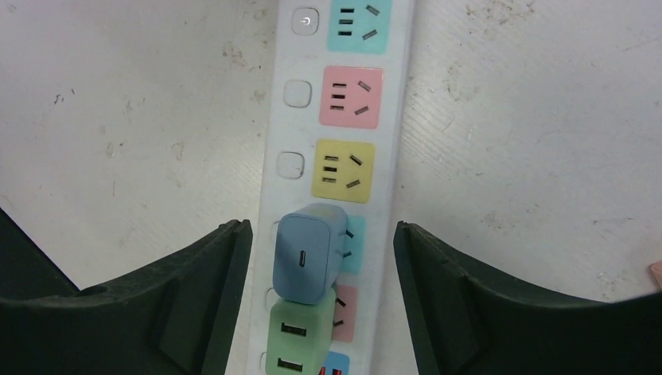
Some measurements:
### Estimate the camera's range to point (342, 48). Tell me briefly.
Maybe 7.7 inches.

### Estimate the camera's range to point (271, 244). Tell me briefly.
Maybe 8.4 inches.

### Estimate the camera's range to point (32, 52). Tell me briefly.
Maybe 10.7 inches.

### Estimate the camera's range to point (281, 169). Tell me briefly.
Maybe 8.2 inches.

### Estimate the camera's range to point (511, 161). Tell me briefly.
Maybe 8.3 inches.

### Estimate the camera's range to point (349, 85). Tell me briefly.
Maybe 7.7 inches.

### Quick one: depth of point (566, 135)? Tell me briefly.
Roughly 8.0 inches.

